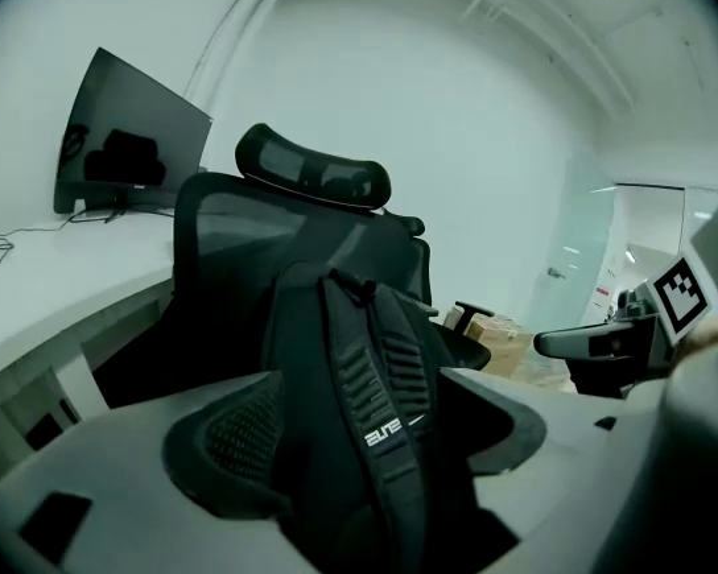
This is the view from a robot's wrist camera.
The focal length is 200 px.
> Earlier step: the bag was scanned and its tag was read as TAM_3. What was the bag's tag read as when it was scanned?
TAM_3
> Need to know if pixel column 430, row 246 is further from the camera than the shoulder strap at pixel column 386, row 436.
Yes.
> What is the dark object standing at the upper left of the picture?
A computer monitor
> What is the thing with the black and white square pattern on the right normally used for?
It is a marker that a camera can detect to work out position and orientation.
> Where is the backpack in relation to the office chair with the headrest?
The backpack is in front of the office chair's mesh back.
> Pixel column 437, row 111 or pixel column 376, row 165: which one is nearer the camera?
Pixel column 376, row 165.
